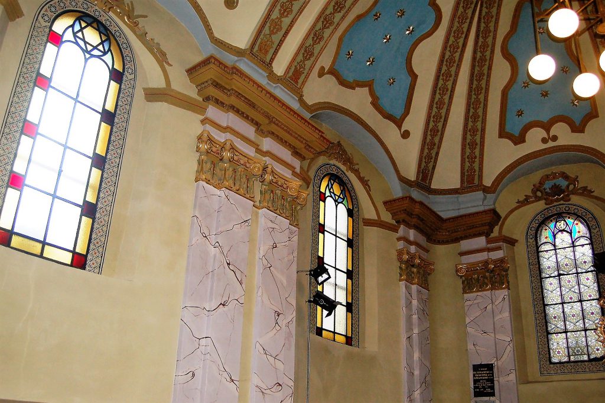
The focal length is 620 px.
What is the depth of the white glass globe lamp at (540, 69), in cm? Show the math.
Endpoints: (527, 67), (556, 67)
Actual span ~ 27.5 cm
Apparent span = 556 - 527 = 29 px
Depth = focal length * actual span / apparent span = 620 * 27.5 / 29 = 587.9 cm
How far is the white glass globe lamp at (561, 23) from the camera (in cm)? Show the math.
Endpoints: (547, 23), (579, 23)
Actual span ~ 28.0 cm
Apparent span = 579 - 547 = 32 px
Depth = focal length * actual span / apparent span = 620 * 28.0 / 32 = 542.5 cm
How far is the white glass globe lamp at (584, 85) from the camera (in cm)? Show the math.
Endpoints: (572, 85), (600, 85)
Actual span ~ 26.7 cm
Apparent span = 600 - 572 = 28 px
Depth = focal length * actual span / apparent span = 620 * 26.7 / 28 = 591.2 cm
